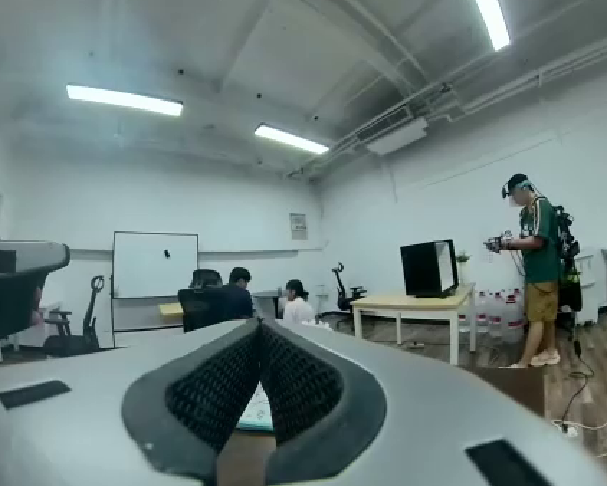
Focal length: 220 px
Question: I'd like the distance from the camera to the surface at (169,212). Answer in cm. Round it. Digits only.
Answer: 290

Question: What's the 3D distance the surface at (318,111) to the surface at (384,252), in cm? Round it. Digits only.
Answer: 264

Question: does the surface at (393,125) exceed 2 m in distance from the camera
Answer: yes

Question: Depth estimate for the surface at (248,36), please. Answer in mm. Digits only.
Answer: 1594

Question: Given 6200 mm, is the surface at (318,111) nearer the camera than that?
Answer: yes

